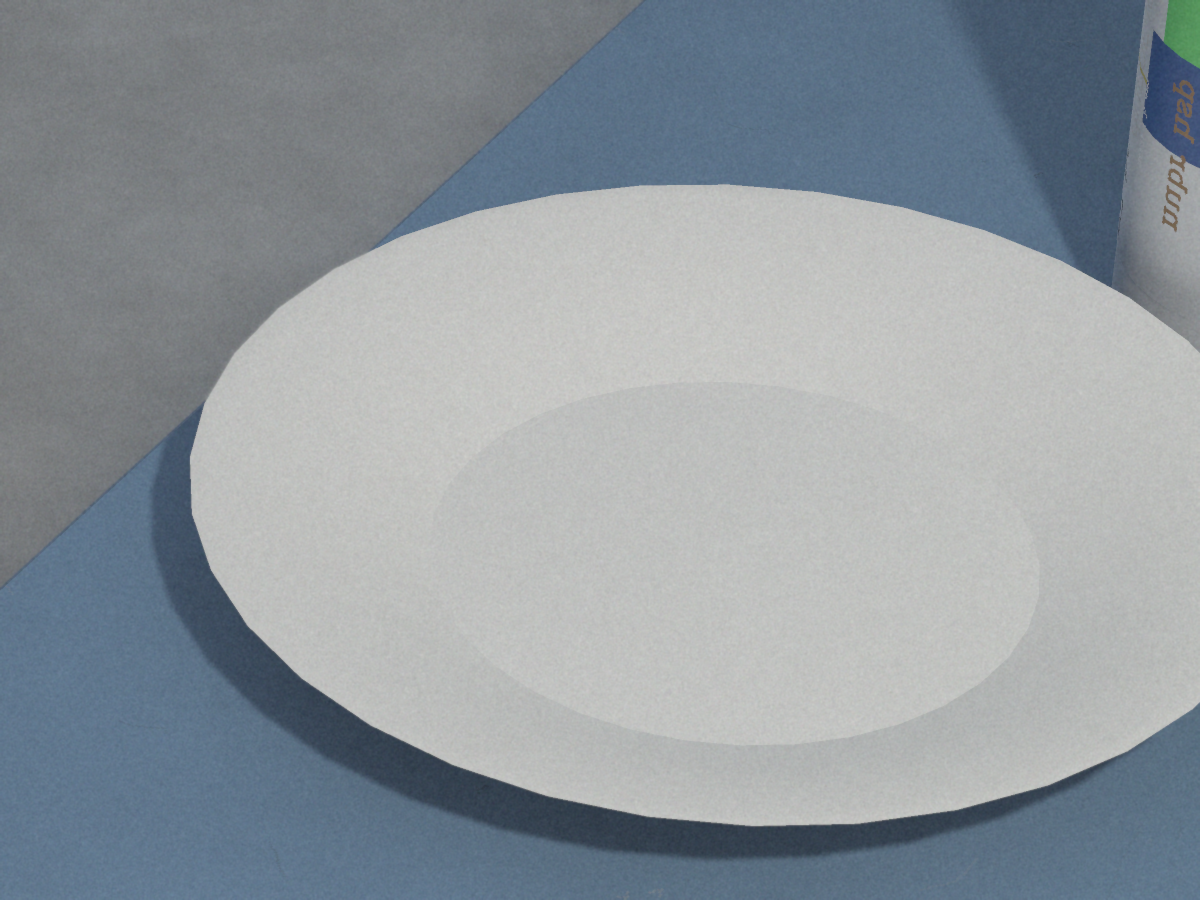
Is the plate at 719,504 more distant from the camera than 30 centimetres? Write 1 for yes and 0 for no.
1
How far back from the lens is the surface at 1130,625? Roughly is fine.
74 centimetres
So how far away from us is the surface at 639,779 in this picture? Roughly is fine.
70 centimetres
Is the surface at 294,702 nearer to the point the photo was taken from than the surface at 1029,176? Write 1 for yes and 0 for no.
1
distance from the plate at 719,504 to the surface at 112,719? Roughly is fine.
10 centimetres
What's the camera's distance to the surface at 577,393? Roughly is fine.
80 centimetres
